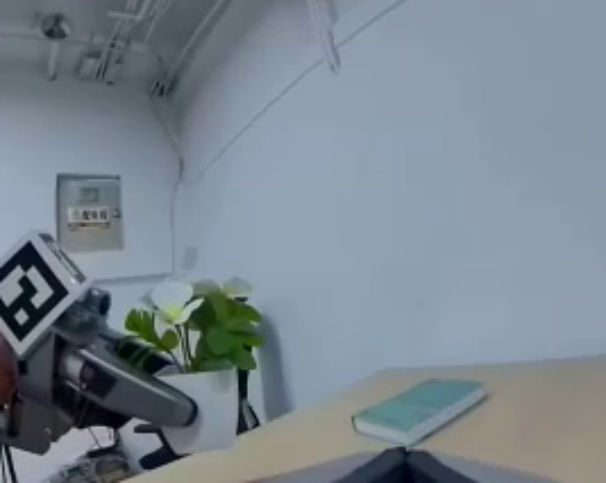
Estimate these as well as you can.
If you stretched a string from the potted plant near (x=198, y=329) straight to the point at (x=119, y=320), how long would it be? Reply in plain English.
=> The actual distance between the potted plant near (x=198, y=329) and the point at (x=119, y=320) is close to 2.36 m.
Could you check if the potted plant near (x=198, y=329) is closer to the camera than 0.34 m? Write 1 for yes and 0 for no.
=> 1
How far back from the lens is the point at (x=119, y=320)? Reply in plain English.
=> The point at (x=119, y=320) has a depth from the camera of 2.28 m.
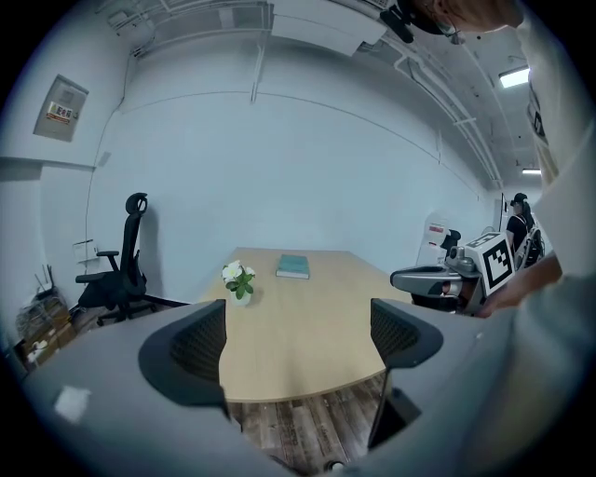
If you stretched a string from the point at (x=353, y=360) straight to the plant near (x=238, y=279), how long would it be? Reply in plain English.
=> The actual distance between the point at (x=353, y=360) and the plant near (x=238, y=279) is close to 0.38 m.
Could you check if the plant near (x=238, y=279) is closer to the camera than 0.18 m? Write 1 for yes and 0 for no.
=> 0
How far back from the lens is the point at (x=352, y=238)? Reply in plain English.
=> The point at (x=352, y=238) has a depth from the camera of 1.31 m.
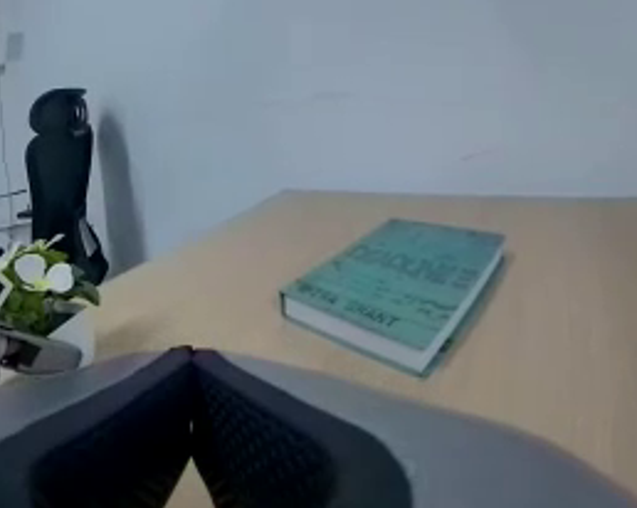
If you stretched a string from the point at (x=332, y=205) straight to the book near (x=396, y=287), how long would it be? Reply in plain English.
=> The actual distance between the point at (x=332, y=205) and the book near (x=396, y=287) is close to 0.40 m.
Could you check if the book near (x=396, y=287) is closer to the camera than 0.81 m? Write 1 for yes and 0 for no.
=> 1
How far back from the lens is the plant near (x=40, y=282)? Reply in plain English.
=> The plant near (x=40, y=282) has a depth from the camera of 0.28 m.
